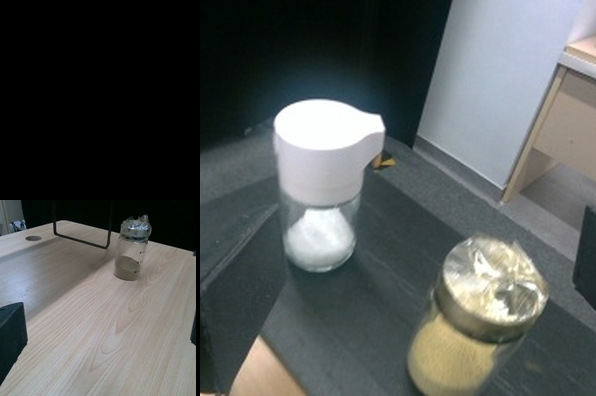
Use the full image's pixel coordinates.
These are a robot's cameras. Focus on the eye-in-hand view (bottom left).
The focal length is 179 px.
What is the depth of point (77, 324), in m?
0.341
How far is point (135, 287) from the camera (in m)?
0.467
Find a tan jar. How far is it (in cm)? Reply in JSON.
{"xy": [132, 249], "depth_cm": 45.6}
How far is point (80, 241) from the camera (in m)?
0.730
